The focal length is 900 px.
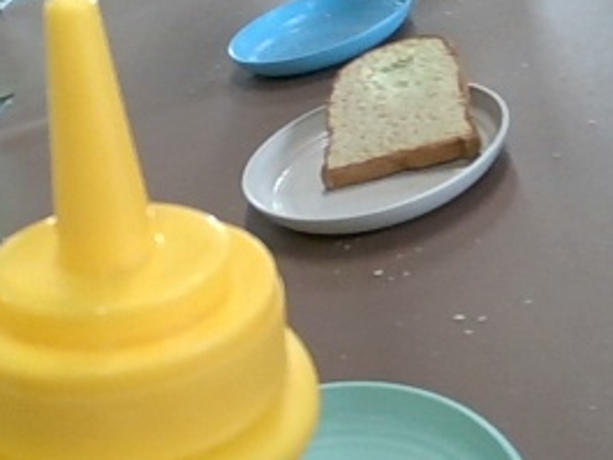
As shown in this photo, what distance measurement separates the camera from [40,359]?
84mm

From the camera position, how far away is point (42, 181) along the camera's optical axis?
2.855ft

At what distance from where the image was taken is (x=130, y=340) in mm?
85

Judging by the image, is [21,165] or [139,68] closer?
[21,165]

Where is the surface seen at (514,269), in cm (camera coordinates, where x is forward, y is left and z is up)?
(53.3, -12.1, -2.4)

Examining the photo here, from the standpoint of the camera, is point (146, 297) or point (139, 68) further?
point (139, 68)

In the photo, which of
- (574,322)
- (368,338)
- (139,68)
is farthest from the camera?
(139,68)

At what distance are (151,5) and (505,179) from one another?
0.851 meters

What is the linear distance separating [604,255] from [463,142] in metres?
0.151

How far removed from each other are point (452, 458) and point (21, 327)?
34.7 centimetres

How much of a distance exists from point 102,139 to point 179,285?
0.053 ft

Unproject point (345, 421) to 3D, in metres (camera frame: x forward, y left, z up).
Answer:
(0.445, -0.019, -0.096)

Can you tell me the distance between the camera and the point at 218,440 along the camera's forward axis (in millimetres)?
90

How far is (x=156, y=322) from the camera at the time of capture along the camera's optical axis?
0.086m

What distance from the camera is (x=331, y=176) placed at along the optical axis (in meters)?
0.663

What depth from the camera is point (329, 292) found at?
568 millimetres

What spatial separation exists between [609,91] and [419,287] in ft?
0.811

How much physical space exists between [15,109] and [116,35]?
217 millimetres

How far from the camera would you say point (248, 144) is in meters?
0.799

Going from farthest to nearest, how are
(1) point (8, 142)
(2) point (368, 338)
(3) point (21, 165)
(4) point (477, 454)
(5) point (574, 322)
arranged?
(1) point (8, 142) → (3) point (21, 165) → (2) point (368, 338) → (5) point (574, 322) → (4) point (477, 454)

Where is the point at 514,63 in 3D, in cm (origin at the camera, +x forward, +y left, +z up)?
(77.1, -17.3, 13.9)

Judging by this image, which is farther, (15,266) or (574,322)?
(574,322)

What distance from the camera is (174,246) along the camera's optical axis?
93 millimetres
